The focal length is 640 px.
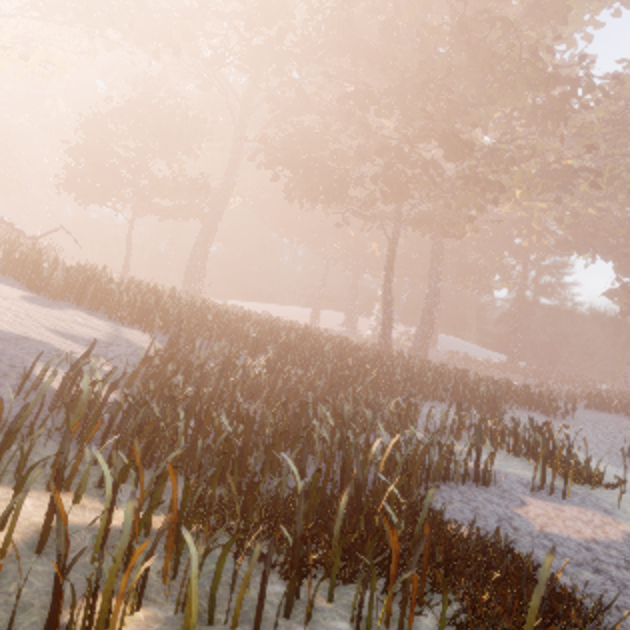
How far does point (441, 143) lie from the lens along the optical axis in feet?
111

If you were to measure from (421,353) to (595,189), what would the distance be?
16702 mm

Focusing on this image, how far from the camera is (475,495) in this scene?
12084 millimetres

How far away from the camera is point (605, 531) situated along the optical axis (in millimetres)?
10858

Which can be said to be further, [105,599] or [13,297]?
[13,297]

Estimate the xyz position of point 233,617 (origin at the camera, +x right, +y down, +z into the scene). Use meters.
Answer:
(-0.71, 2.57, 5.47)

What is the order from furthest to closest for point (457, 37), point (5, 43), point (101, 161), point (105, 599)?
point (101, 161)
point (457, 37)
point (5, 43)
point (105, 599)

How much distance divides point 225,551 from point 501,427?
14836 mm

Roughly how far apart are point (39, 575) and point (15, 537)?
0.71m

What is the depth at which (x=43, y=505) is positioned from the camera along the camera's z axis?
7018mm

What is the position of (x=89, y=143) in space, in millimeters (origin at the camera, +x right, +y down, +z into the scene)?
(-13998, -10674, 39104)

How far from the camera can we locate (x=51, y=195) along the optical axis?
61625 millimetres

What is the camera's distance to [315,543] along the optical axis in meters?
7.88

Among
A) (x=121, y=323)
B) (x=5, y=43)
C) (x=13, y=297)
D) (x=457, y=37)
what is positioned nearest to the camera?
(x=13, y=297)

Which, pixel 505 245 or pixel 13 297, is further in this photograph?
pixel 505 245

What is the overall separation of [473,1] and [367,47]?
39.3 ft

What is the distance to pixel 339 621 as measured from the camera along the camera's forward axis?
19.6ft

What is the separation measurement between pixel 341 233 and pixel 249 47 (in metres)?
28.7

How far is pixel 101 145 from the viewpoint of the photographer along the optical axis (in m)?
38.1

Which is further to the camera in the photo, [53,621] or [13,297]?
[13,297]

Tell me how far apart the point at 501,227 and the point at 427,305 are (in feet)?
60.5

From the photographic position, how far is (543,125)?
144 ft

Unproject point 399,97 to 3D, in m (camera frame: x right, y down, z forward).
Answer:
(4.61, -12.12, 35.45)
